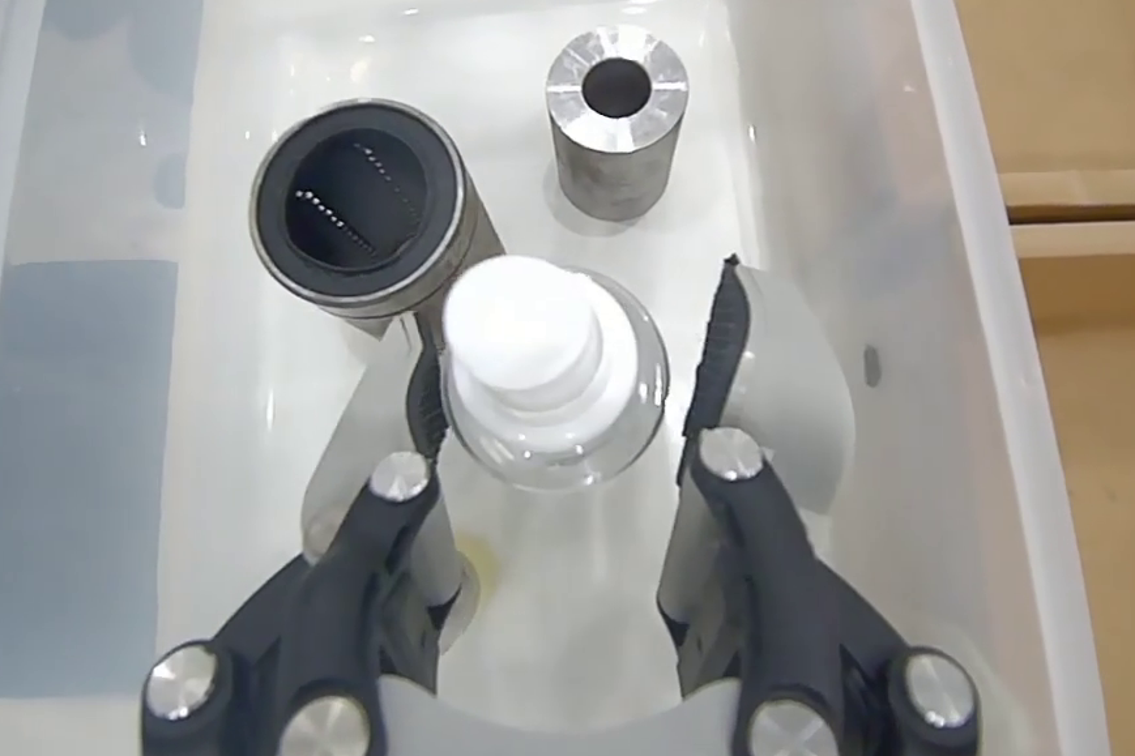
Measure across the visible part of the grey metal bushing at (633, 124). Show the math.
True span ≈ 3.4 cm
Endpoints: (550, 124), (682, 124)
Apparent span = 682 - 550 = 132 px
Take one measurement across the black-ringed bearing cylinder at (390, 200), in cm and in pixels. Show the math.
True span ≈ 5.0 cm
Endpoints: (261, 262), (464, 166)
Apparent span = √((464 - 261)² + (262 - 166)²) = 225 px
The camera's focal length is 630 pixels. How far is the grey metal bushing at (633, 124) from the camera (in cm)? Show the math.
Distance from the camera = focal length × true span / apparent span = 630 × 3.4 / 132 = 16.2 cm
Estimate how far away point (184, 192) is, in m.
0.210
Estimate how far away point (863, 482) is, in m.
0.151
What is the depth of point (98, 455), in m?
0.148
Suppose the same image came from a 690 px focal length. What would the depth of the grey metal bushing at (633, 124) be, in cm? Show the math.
Distance from the camera = focal length × true span / apparent span = 690 × 3.4 / 132 = 17.8 cm
